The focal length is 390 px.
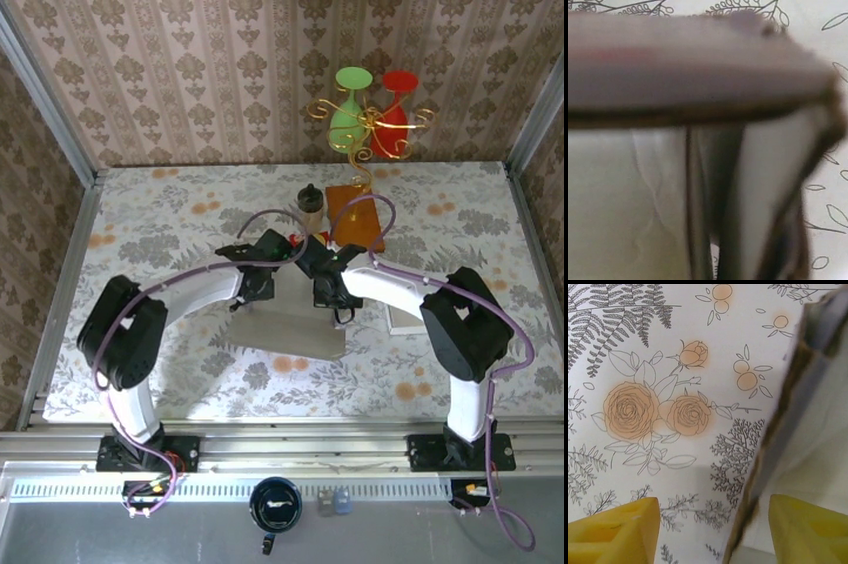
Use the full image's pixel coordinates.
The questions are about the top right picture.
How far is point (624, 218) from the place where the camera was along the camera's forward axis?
0.401 feet

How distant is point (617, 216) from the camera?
12.2 cm

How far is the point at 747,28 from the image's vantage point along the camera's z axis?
0.421 ft

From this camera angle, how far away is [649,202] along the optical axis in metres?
0.122

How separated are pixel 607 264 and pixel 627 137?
4.2 centimetres

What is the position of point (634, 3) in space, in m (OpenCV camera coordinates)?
(-0.023, -0.043, 0.126)

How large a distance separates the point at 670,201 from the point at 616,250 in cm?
2.4

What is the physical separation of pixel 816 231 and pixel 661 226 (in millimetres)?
53

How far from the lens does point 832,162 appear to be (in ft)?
0.426

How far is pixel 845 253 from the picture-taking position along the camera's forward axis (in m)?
0.130

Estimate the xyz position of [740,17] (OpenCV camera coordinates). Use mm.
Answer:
(11, -40, 128)

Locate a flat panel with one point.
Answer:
[592, 64]

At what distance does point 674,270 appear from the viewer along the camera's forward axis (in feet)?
0.400

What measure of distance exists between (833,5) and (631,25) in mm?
67

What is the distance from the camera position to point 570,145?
0.396 ft

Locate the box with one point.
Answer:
[739,236]
